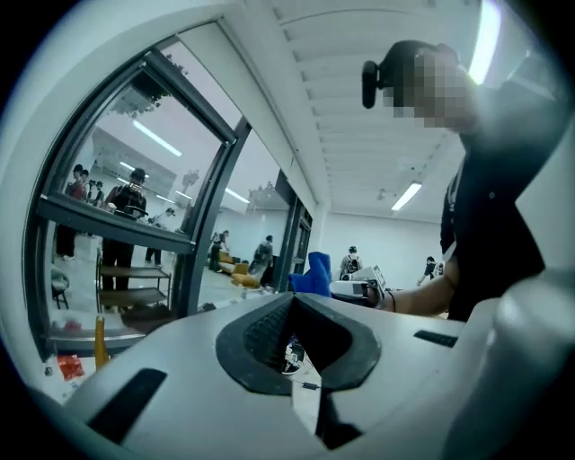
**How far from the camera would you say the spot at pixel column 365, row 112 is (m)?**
1.24 metres.

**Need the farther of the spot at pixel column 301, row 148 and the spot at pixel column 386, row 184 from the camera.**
The spot at pixel column 386, row 184.

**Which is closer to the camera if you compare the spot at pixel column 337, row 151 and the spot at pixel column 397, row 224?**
The spot at pixel column 337, row 151.

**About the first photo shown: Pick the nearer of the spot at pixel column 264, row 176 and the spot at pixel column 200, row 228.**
The spot at pixel column 200, row 228.

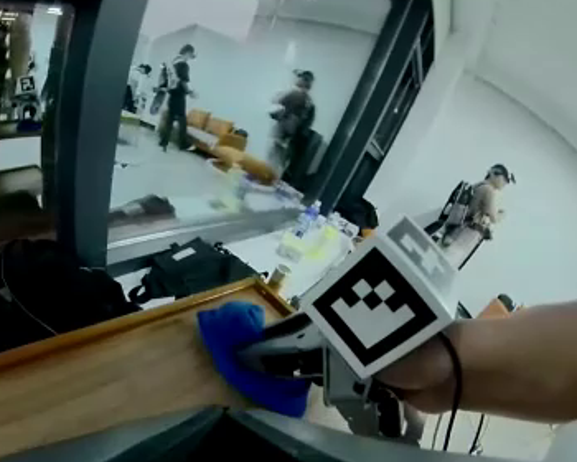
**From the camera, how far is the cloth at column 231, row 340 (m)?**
0.23 metres.

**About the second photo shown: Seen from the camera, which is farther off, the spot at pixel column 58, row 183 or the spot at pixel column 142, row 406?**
The spot at pixel column 58, row 183.

